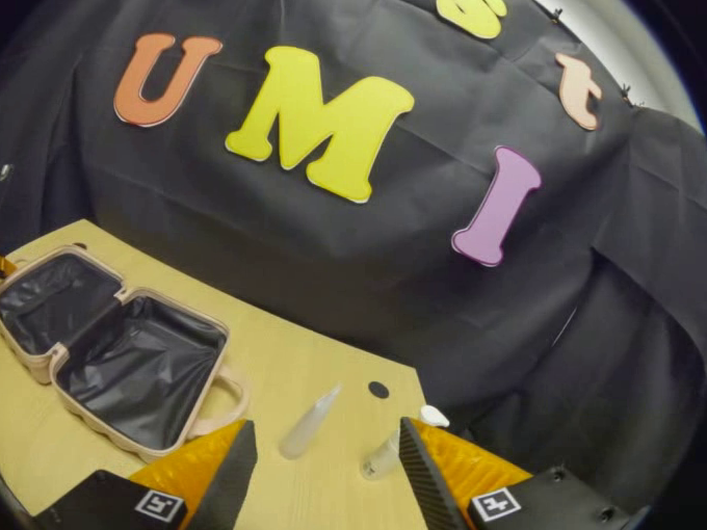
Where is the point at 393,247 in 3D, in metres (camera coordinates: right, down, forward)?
(0.094, -0.047, 0.790)

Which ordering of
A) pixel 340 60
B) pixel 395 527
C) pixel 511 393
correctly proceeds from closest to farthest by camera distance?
pixel 395 527, pixel 340 60, pixel 511 393

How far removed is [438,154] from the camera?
73.1 cm

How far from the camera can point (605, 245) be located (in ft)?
2.628

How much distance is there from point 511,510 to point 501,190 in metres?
0.807

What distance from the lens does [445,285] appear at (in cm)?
83.2

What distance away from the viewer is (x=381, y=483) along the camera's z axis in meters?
0.462

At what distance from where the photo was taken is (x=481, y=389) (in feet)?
3.104

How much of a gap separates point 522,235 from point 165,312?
0.829 meters

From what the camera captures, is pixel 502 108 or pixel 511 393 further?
pixel 511 393

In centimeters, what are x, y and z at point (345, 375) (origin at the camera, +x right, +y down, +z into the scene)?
(-1.4, 27.7, 72.3)

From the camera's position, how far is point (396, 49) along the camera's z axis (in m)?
0.654

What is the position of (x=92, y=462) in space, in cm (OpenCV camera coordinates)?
(-33.7, 28.0, 26.5)

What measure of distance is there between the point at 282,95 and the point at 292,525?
3.014ft

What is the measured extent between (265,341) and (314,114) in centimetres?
58.7

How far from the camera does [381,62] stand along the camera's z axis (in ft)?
2.176

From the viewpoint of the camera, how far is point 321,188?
75.5cm

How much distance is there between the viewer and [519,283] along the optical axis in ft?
2.755

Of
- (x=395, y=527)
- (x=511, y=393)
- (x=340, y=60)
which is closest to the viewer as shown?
(x=395, y=527)

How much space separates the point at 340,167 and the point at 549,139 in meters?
0.537

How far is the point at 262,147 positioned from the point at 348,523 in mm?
842

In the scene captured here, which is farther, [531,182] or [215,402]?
[531,182]

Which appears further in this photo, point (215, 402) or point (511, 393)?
point (511, 393)
